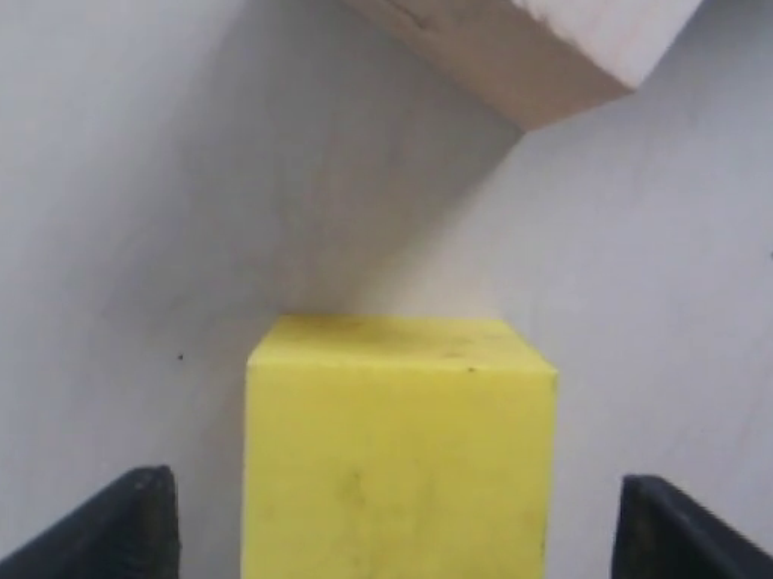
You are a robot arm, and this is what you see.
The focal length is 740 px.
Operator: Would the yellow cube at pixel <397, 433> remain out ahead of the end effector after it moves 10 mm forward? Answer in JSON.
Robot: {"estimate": true}
